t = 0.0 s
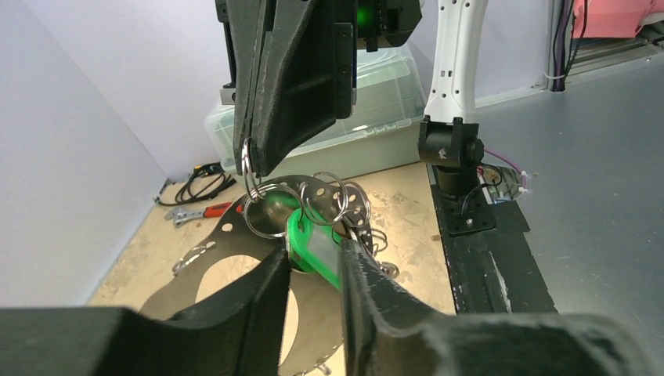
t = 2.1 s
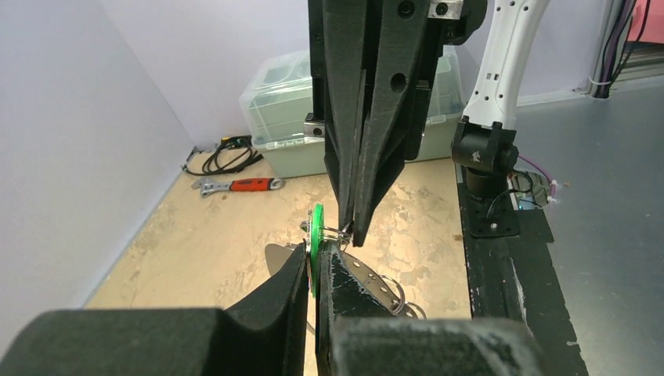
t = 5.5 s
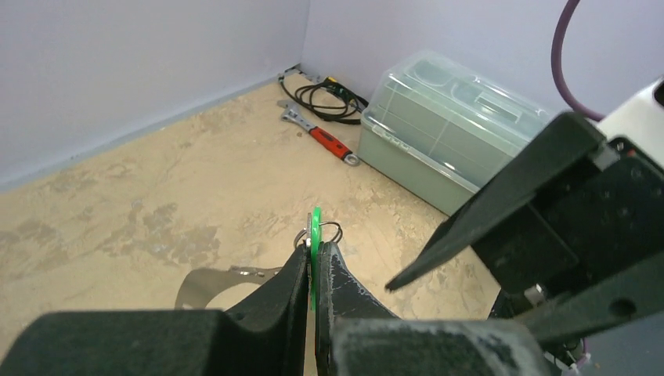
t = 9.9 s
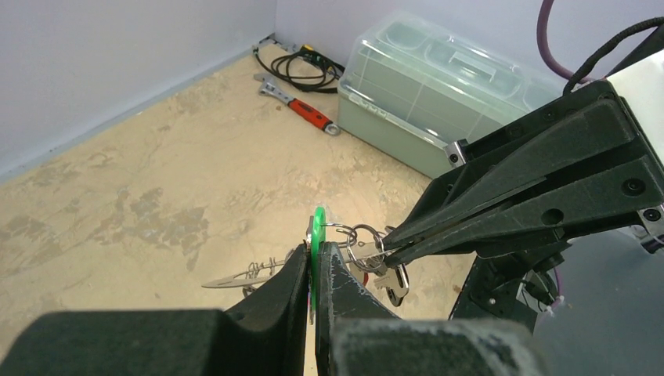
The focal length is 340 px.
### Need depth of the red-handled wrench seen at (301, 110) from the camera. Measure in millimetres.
roughly 753mm

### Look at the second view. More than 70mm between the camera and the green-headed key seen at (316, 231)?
yes

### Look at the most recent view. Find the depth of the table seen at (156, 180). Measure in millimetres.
roughly 594mm

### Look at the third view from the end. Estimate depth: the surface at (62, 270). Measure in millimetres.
roughly 651mm

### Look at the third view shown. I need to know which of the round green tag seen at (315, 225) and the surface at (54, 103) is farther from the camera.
the surface at (54, 103)

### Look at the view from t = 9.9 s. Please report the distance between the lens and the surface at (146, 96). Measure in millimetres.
roughly 709mm

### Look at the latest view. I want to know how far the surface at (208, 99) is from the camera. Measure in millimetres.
roughly 742mm

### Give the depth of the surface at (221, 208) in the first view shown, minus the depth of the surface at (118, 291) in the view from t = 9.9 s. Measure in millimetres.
286mm

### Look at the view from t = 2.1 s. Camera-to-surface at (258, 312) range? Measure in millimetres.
roughly 73mm

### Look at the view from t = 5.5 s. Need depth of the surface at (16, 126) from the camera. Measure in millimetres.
roughly 520mm

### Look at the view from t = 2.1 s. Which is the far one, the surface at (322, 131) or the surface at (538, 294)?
the surface at (538, 294)

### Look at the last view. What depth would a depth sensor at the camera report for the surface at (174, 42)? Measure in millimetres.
roughly 708mm

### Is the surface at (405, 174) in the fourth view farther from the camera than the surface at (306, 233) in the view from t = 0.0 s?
yes

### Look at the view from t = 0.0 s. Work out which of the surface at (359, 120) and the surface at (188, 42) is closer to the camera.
the surface at (359, 120)

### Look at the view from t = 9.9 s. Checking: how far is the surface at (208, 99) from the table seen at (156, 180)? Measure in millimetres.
roughly 238mm

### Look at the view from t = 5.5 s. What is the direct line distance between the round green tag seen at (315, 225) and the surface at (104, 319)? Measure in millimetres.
roughly 106mm

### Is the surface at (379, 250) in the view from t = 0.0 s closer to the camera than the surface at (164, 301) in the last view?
no

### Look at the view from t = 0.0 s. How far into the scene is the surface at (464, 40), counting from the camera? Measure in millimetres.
roughly 443mm

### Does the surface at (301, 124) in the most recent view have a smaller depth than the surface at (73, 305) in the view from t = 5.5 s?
no

